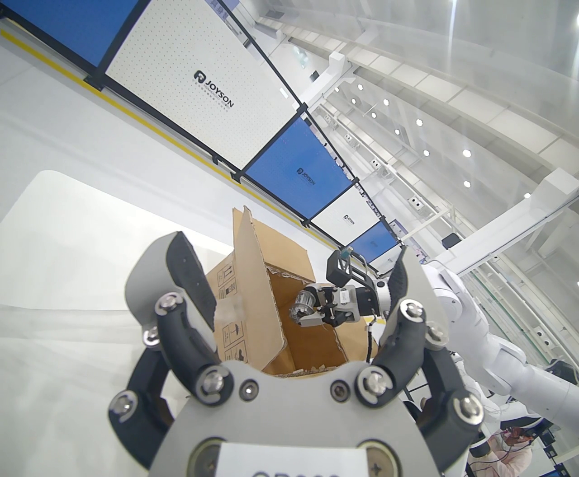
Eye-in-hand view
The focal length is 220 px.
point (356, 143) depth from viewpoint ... 6.8 m
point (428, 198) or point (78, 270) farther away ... point (428, 198)
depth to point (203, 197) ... 1.9 m
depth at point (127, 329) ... 0.3 m
